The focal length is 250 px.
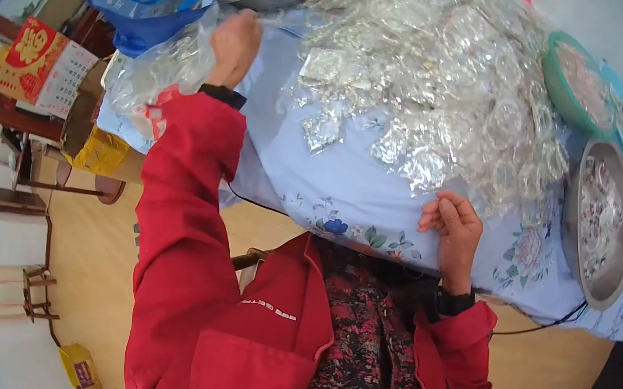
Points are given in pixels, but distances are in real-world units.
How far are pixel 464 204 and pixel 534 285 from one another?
26.2 centimetres

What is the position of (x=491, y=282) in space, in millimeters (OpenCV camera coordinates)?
(304, 145, 313)

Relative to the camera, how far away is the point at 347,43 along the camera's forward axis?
0.37 metres

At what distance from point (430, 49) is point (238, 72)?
304mm

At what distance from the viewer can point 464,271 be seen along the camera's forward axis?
278 millimetres

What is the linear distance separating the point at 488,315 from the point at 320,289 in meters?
0.26

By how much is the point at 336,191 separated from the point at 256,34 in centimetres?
27.8

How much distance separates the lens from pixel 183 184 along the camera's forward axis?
278 millimetres

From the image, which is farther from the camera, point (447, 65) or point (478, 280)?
point (478, 280)

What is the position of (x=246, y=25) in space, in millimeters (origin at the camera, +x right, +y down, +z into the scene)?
(-95, -248, 288)

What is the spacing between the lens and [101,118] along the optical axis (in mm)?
551

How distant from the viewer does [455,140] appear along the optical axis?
318 millimetres

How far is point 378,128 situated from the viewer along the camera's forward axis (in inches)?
15.09

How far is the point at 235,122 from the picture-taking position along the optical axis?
0.31m

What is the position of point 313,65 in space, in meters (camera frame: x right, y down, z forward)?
(0.004, -0.221, 0.381)

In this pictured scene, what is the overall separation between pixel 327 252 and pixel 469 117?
0.38 metres

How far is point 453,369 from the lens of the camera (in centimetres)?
23.3

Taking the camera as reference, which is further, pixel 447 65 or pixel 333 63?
pixel 333 63

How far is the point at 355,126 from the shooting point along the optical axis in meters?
0.38

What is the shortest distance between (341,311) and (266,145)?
286 millimetres
